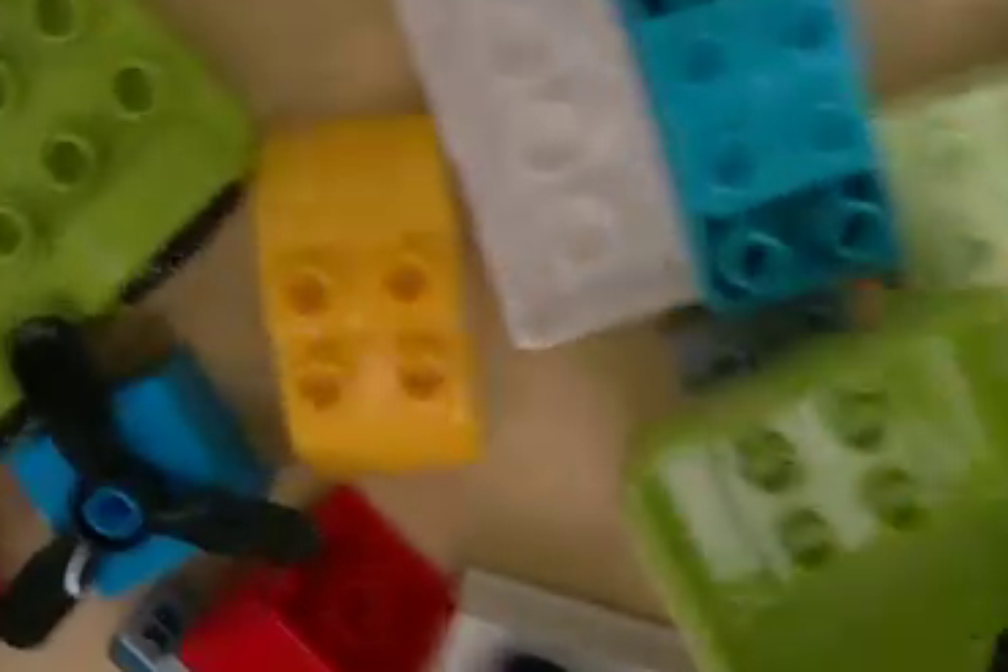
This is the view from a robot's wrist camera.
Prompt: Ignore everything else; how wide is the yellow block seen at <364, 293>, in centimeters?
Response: 3.3 cm or so.

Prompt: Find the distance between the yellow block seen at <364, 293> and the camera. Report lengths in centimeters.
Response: 17.6 cm or so.

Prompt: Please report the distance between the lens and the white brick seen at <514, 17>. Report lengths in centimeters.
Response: The camera is 17.2 cm from the white brick seen at <514, 17>.

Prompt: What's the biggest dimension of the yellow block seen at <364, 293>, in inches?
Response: Around 2.4 in, longest side.

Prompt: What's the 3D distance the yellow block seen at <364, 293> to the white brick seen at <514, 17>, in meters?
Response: About 0.051 m apart.

